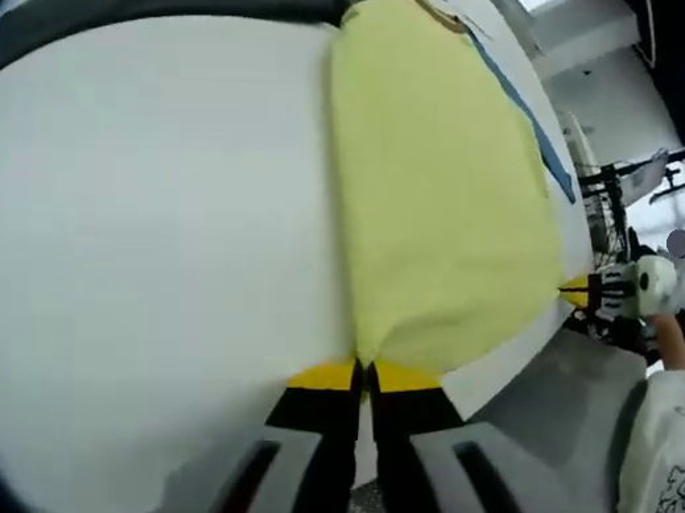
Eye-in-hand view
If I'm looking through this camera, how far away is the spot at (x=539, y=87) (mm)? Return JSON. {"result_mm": 575}
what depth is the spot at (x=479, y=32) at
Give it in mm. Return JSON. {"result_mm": 358}
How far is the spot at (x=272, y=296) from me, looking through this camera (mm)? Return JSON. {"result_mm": 115}
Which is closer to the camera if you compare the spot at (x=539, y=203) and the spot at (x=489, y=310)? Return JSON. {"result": "spot at (x=489, y=310)"}
